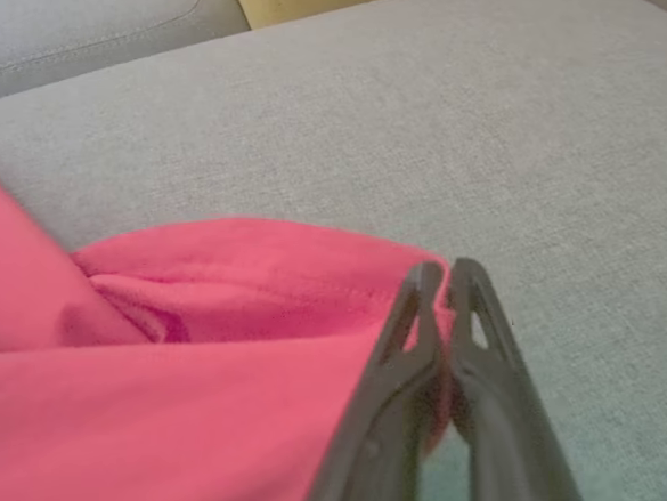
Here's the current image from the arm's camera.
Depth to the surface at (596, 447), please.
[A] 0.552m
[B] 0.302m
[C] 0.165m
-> C
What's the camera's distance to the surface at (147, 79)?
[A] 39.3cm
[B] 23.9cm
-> A
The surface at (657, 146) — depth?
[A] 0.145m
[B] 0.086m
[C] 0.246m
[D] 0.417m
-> C
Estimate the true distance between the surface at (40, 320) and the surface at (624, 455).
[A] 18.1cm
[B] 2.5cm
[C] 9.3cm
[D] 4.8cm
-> A
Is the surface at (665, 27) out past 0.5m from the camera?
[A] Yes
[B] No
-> B
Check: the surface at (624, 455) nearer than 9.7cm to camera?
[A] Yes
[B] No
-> B
